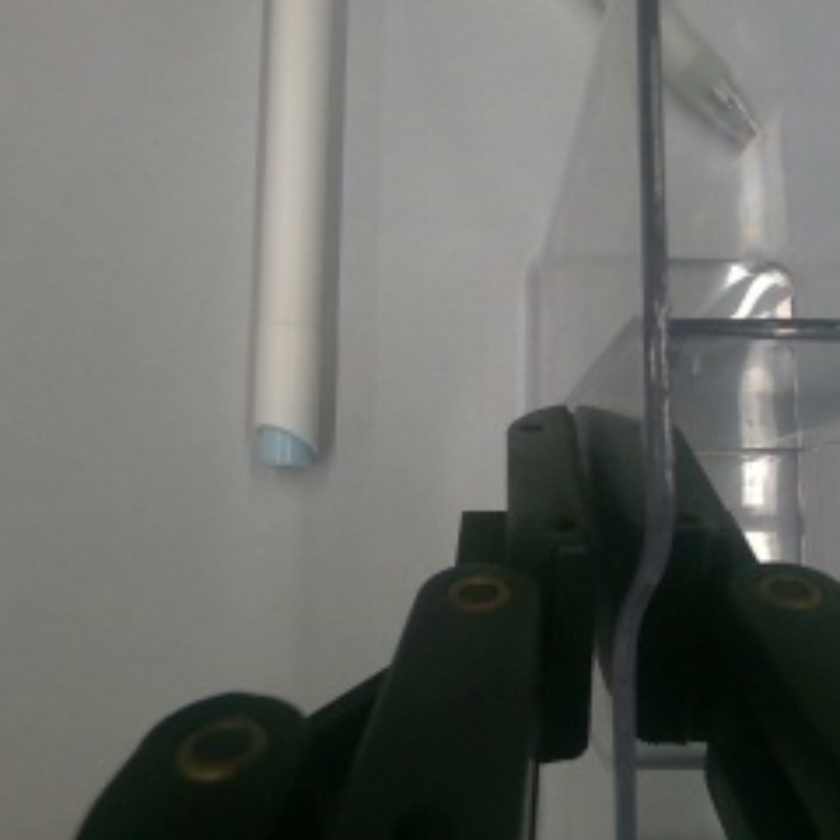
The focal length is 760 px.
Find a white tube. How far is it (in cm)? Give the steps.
Position in the image: (299, 267)
Endpoints: (260, 231), (323, 233)
Apparent size = √((323 − 260)² + (233 − 231)²) = 63 px
Actual size ≈ 1.3 cm
Distance from the camera = focal length × actual size / apparent size = 760 × 1.3 / 63 = 15.7 cm
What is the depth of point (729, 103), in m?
0.175
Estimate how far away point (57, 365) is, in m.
0.159
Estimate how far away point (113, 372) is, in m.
0.159
